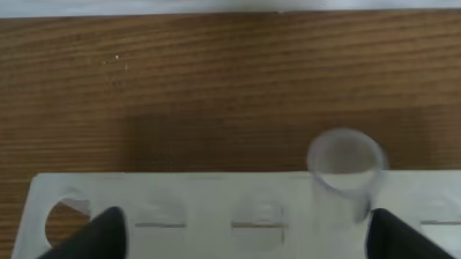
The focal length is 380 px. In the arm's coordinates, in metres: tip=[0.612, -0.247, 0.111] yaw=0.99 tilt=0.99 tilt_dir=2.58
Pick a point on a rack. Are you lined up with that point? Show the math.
Rack: at (184, 220)
Where the gripper would land if lowered straight down: (247, 241)
Offset right in the picture ≈ -0.020 m
Offset up in the picture ≈ 0.006 m
Picture right, in the arm's axes = (cos(yaw), sin(yaw)) = (cos(0.99), sin(0.99)) = (0.549, 0.836)
Picture up, in the arm's axes = (-sin(yaw), cos(yaw)) = (-0.836, 0.549)
Move = offset right × picture right + offset up × picture up = -0.020 × (0.549, 0.836) + 0.006 × (-0.836, 0.549) = (-0.016, -0.013) m
Goal = tip + move = (0.612, -0.247) + (-0.016, -0.013) = (0.596, -0.260) m
Length of the move = √((-0.016)² + (-0.013)²) = 0.021 m
Lined up (within 0.02 m)? 0.021 ≥ 0.02, so no
